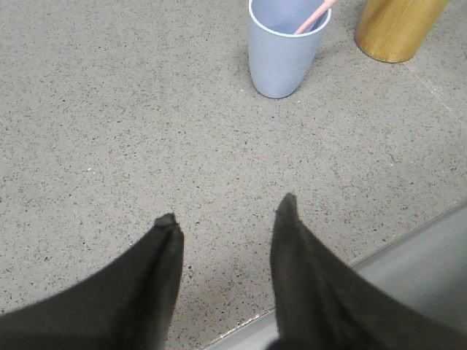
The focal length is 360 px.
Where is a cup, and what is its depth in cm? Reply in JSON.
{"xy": [281, 55], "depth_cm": 34.2}
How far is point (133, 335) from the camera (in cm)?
7.2
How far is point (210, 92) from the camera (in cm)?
42.2
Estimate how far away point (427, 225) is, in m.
0.349
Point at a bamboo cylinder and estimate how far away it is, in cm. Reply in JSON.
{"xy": [395, 27], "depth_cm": 41.0}
